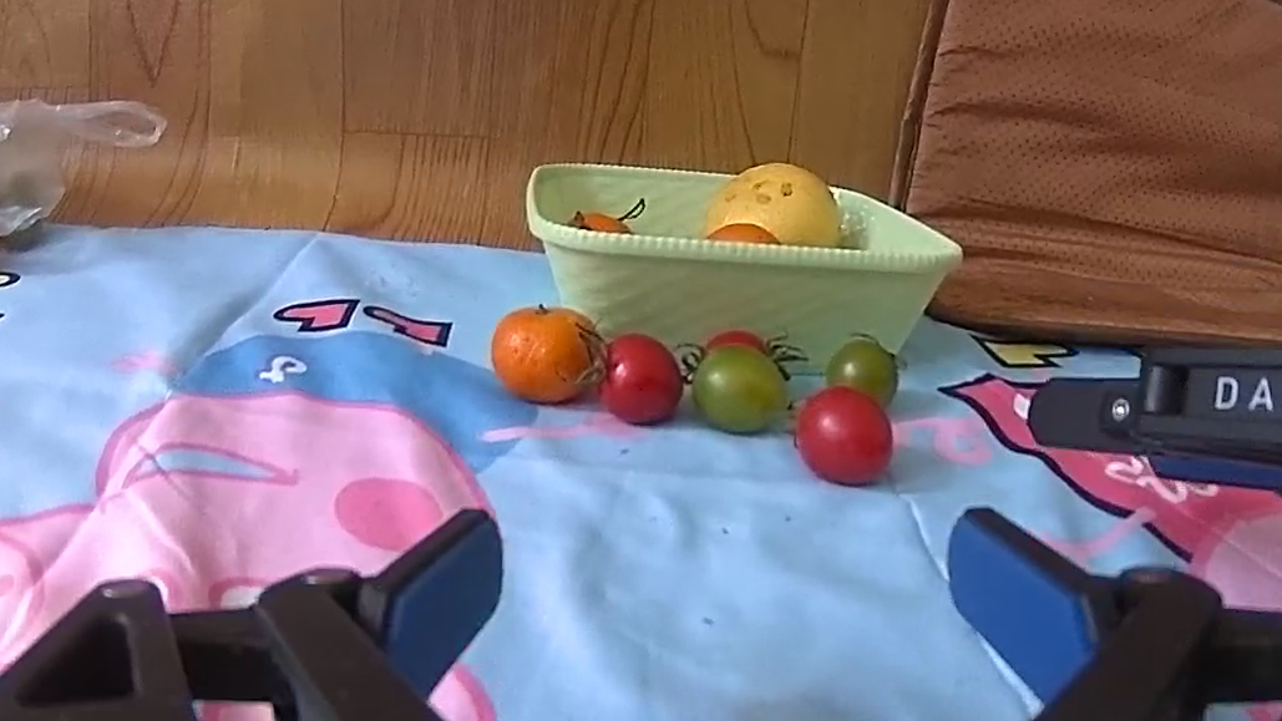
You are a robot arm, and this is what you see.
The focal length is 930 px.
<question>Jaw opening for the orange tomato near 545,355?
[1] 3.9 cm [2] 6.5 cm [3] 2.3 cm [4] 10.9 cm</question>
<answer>[1]</answer>
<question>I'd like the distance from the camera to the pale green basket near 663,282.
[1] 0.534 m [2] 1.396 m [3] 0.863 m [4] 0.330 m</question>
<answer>[4]</answer>
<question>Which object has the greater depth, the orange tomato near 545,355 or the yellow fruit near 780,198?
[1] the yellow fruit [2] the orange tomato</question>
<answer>[1]</answer>
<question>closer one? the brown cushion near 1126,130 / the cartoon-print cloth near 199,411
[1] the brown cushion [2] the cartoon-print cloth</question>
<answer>[2]</answer>
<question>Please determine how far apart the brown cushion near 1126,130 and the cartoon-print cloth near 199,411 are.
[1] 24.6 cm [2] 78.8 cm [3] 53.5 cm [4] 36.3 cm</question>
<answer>[3]</answer>
